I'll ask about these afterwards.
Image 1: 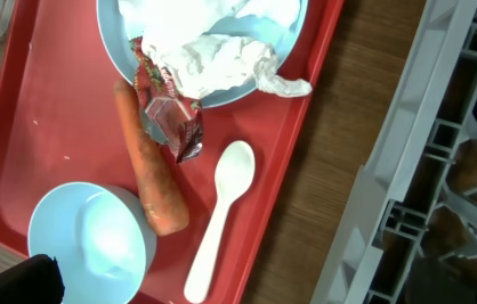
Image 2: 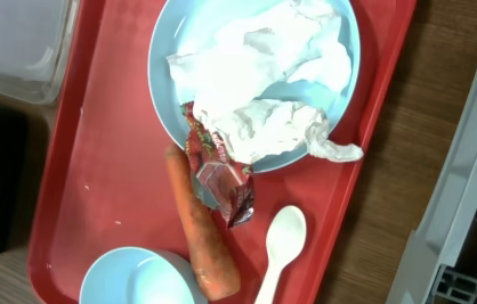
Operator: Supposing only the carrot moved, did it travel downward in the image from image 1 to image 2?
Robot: yes
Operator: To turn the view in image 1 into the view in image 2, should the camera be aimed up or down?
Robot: up
